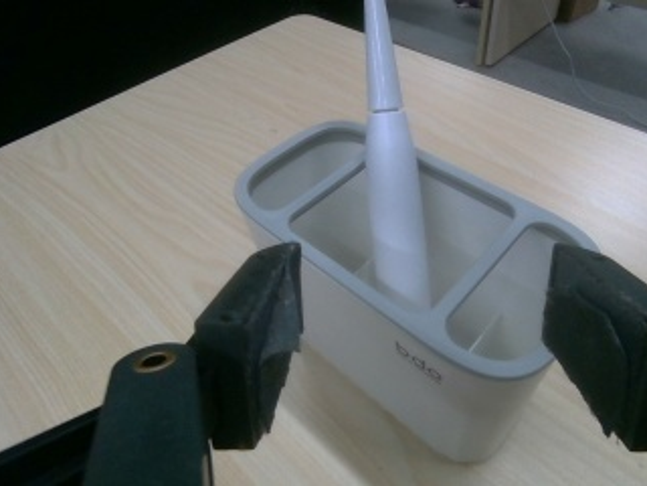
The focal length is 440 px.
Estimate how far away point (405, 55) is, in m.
0.496
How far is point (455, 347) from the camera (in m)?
0.140
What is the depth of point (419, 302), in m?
0.202
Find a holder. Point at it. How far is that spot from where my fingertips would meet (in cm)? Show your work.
Where the fingertips would meet: at (418, 268), depth ≈ 11.2 cm
Holder: at (399, 335), depth ≈ 15.1 cm
Ahead = object depth - fingertip depth = 15.1 - 11.2 = 3.9 cm
Right of the fingertips ≈ -0.3 cm
Down from the fingertips ≈ 2.5 cm
Total distance = √(ahead² + right² + down²) = √(3.9² + (-0.3)² + 2.5²) = 4.6 cm
